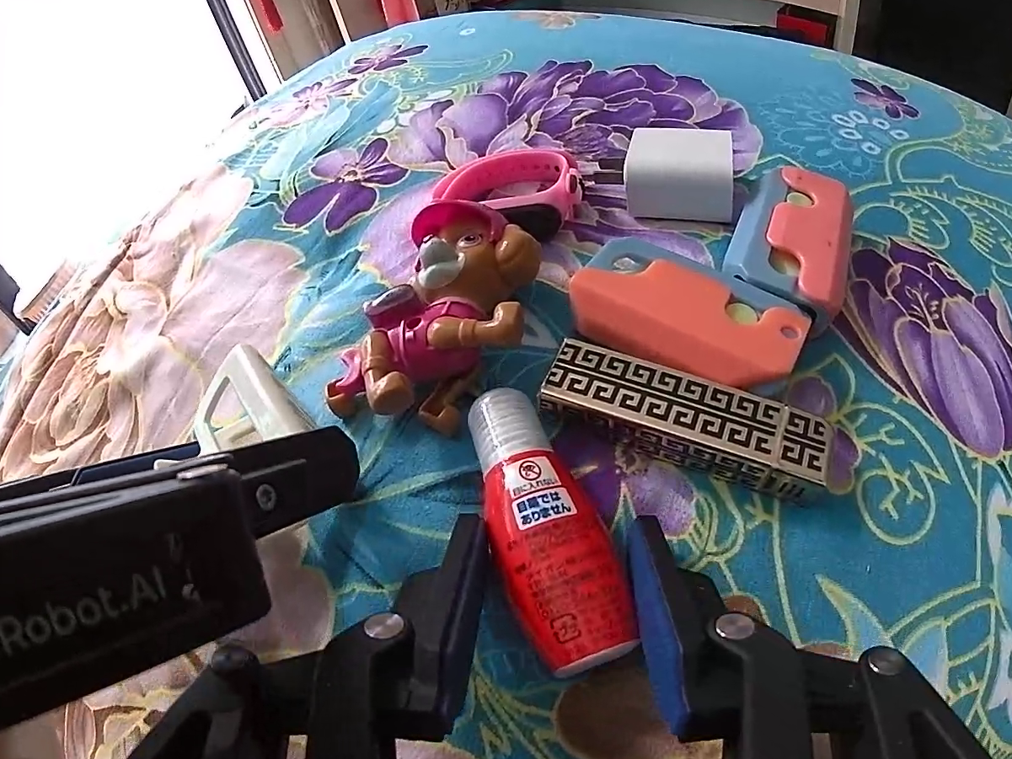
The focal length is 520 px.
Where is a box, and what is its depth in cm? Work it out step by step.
Location: (690, 426)
Opposite edges: (675, 463), (701, 379)
Apparent span = sqrt((701 - 675)^2 + (463 - 379)^2) = 88 px
True span: about 2.3 cm
Distance = focal length * true span / apparent span = 520 * 2.3 / 88 = 13.6 cm
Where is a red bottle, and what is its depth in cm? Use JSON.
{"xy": [555, 544], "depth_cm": 11.0}
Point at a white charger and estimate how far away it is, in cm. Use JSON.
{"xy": [682, 173], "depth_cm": 17.8}
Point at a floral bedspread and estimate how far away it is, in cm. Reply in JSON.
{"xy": [934, 224], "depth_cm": 17.5}
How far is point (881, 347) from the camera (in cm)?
14.9
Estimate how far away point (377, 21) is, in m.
1.09
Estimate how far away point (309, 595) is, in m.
0.13
